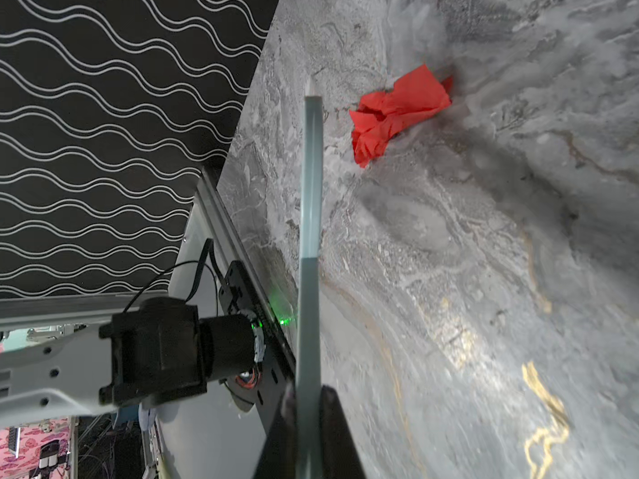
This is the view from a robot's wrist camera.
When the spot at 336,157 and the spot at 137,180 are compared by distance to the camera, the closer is the spot at 336,157.
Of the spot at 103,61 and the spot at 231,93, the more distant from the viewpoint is the spot at 231,93.
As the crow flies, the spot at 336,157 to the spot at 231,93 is 11.3in.
